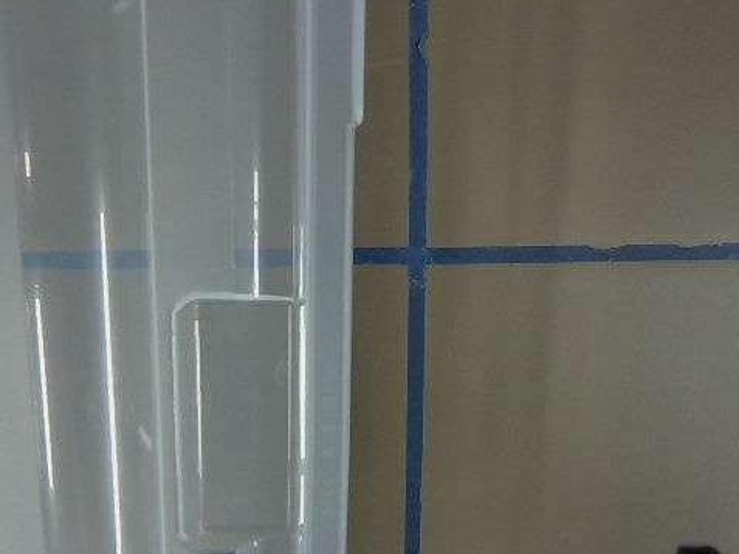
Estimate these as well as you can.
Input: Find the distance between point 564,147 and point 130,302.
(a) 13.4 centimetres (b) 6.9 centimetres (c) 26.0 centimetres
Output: (c) 26.0 centimetres
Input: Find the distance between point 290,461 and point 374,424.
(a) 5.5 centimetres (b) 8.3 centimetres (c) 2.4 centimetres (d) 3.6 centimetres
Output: (a) 5.5 centimetres
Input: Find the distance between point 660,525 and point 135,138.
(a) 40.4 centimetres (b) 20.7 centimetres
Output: (a) 40.4 centimetres
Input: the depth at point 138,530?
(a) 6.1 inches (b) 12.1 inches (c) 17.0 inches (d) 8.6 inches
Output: (c) 17.0 inches
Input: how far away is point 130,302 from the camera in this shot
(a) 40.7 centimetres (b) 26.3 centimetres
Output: (a) 40.7 centimetres
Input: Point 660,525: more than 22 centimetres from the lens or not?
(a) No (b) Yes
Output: (b) Yes
